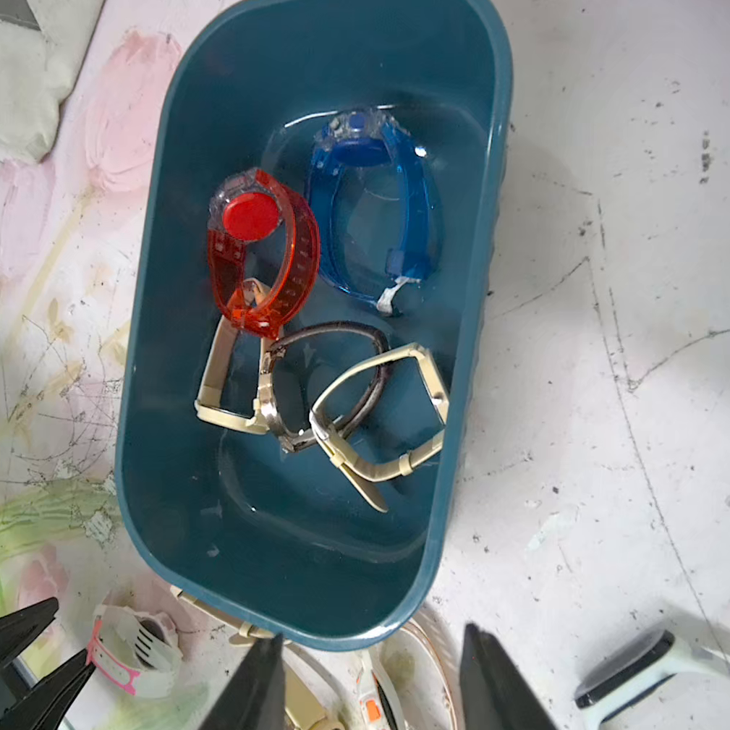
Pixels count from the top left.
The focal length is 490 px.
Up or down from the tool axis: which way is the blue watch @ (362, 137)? Up.
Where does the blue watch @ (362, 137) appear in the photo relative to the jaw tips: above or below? Above.
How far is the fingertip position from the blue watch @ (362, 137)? Approx. 20.1 centimeters.
